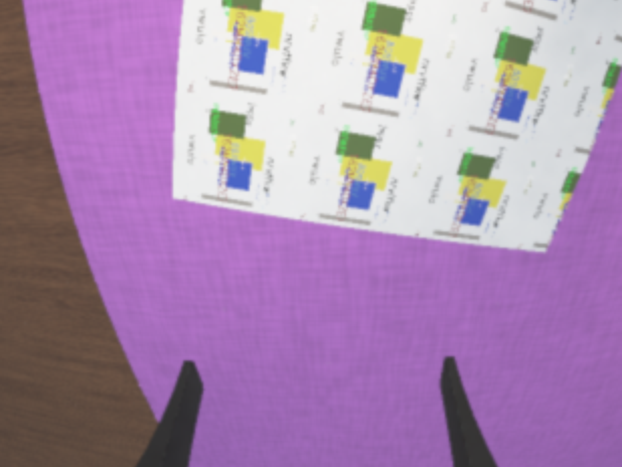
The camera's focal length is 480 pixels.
The distance from the camera to pixel (x=51, y=13) is 27.0cm.
Pixel (x=514, y=123) lies at roughly 30.2cm from the camera.
The camera sees pixel (x=371, y=123) at a depth of 30.8cm.
From the viewpoint of this photo, pixel (x=109, y=371) is 156.5cm away.
Pixel (x=109, y=371) lies at a distance from pixel (x=614, y=381) of about 154.1cm.
Along the camera's viewing axis, pixel (x=614, y=381) is 48.1cm out.
